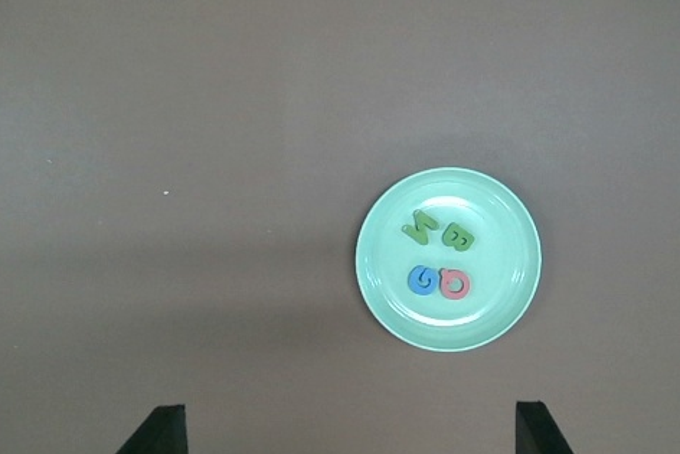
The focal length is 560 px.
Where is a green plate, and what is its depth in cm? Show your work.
Pixel: (450, 247)
Edge pixels: (356, 259), (540, 259)
Size in pixels = 540 - 356 = 184 px
Physical size: about 19.7 cm
Distance from the camera = focal length * physical size / size in pixels = 560 * 19.7 / 184 = 60.0 cm
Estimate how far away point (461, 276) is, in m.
0.61
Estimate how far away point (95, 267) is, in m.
0.62
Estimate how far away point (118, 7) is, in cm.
60.5
